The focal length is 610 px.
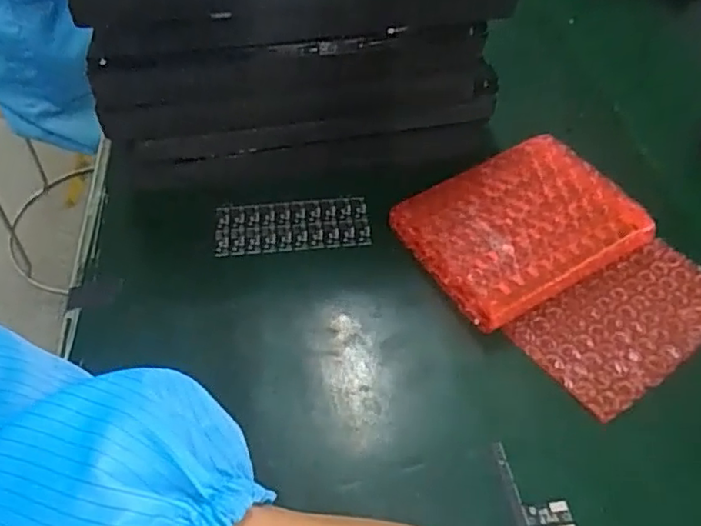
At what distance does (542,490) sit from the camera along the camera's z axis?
11.87 inches

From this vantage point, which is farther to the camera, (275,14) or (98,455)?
(275,14)

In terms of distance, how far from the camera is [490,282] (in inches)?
13.53

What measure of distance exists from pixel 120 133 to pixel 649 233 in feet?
1.079

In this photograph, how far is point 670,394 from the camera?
332mm

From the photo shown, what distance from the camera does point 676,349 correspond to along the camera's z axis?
1.125 feet

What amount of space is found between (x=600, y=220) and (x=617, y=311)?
0.172 feet

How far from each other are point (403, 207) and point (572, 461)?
162 millimetres

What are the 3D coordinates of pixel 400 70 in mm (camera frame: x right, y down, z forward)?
(29, -120, 379)

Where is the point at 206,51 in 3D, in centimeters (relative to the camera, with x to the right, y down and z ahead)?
(-8.5, -12.3, 34.4)

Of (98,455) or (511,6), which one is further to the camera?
(511,6)

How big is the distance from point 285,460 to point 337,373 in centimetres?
5.2

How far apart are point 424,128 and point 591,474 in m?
0.228

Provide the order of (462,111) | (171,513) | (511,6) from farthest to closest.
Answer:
(462,111) → (511,6) → (171,513)

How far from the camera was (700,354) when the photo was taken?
0.342 m

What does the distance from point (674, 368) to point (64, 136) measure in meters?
0.847

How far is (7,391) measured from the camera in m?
0.242

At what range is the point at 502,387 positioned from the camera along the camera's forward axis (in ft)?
1.088

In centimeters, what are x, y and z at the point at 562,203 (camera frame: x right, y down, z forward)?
(12.3, -3.6, 37.6)

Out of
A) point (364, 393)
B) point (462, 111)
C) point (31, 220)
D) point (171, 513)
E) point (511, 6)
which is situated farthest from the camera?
point (31, 220)

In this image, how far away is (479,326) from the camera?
1.153 ft

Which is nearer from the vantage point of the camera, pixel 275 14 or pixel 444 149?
pixel 275 14

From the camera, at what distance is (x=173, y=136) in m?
0.384
